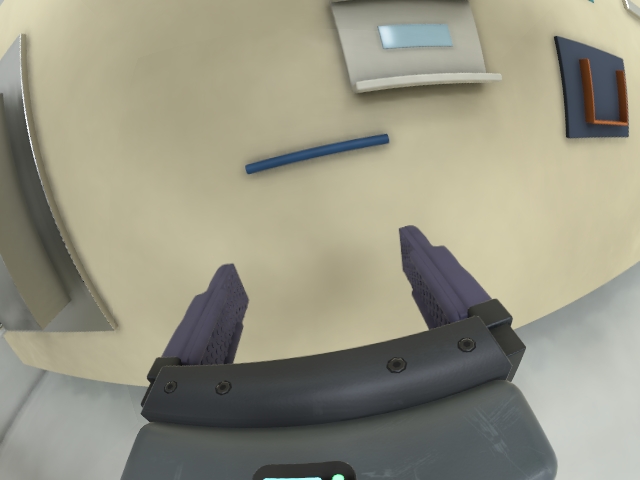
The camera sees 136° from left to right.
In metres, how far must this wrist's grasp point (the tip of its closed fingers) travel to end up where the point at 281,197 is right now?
0.136

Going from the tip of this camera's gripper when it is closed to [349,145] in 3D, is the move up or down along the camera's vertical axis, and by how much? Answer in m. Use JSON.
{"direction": "up", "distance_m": 0.103}

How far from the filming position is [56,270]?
0.286 meters

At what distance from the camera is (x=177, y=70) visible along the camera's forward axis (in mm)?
208

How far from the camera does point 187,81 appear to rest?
0.703 ft

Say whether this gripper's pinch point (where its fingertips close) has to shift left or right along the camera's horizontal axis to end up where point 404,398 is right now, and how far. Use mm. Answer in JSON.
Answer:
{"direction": "right", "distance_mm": 18}

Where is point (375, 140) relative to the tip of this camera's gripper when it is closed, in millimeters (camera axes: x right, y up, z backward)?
(53, 109, -85)

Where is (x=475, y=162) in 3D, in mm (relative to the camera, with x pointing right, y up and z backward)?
(172, 86, -255)

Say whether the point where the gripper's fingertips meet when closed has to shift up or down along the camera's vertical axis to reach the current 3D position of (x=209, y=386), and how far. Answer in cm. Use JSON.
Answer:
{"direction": "down", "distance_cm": 2.3}

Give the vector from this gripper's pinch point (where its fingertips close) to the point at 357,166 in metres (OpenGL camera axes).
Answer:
(0.037, 0.088, -0.105)

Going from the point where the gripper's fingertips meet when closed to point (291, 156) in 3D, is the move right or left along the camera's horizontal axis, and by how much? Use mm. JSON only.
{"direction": "left", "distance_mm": 26}

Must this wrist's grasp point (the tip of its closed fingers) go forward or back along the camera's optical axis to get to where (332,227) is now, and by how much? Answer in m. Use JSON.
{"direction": "forward", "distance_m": 0.131}

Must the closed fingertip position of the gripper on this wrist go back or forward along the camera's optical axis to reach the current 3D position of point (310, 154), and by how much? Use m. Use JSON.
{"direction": "forward", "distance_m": 0.089}

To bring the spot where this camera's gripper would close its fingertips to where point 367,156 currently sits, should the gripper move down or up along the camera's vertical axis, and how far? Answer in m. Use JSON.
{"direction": "up", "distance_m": 0.097}

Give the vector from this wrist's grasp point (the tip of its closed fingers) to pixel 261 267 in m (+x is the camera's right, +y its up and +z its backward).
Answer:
(-0.067, -0.016, -0.150)

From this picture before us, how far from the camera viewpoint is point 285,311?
1.084 ft

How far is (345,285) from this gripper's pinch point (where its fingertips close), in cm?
17.0

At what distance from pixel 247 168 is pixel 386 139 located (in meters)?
0.135
